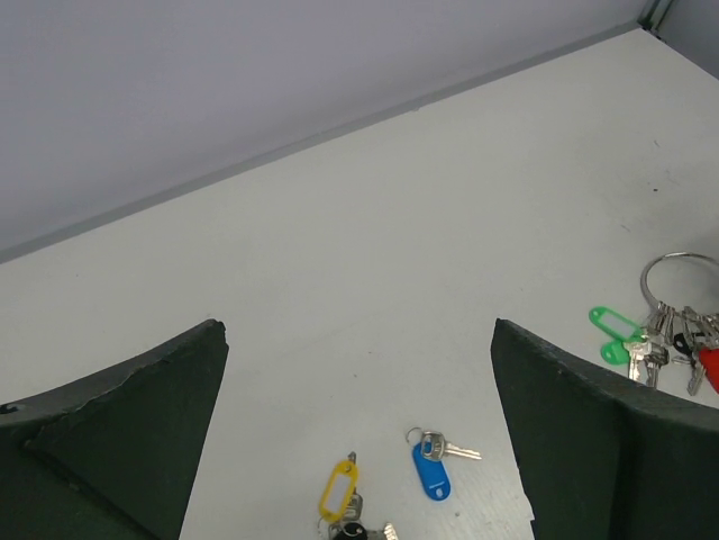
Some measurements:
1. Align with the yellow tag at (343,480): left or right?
Left
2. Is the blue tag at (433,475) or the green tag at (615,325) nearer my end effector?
The blue tag
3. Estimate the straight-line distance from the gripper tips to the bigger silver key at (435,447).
Approx. 275 mm
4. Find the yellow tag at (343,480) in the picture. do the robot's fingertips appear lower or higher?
Higher
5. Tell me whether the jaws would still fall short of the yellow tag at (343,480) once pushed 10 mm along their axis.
Yep
